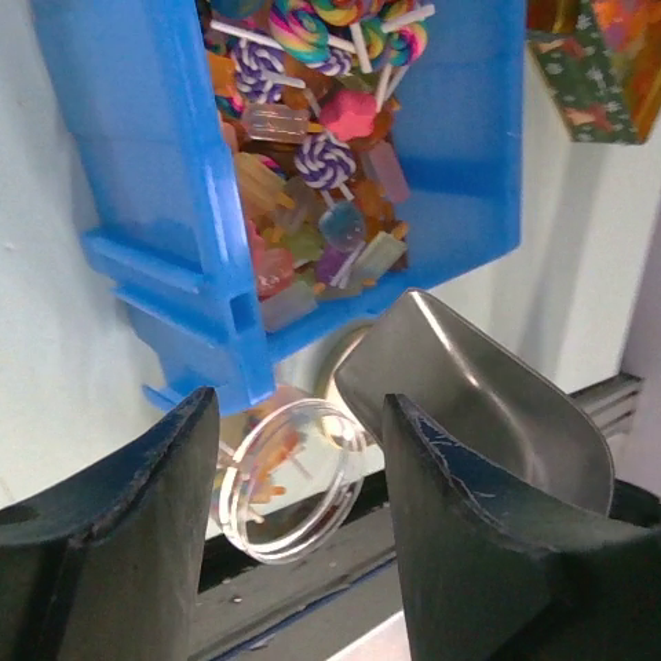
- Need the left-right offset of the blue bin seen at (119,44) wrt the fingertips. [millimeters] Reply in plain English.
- Measured left/right from the fingertips, the blue bin seen at (119,44) sits 48 mm to the left.
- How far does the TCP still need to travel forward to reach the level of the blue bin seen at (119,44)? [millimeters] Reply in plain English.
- The gripper's remaining advance to be level with the blue bin seen at (119,44) is 80 mm.
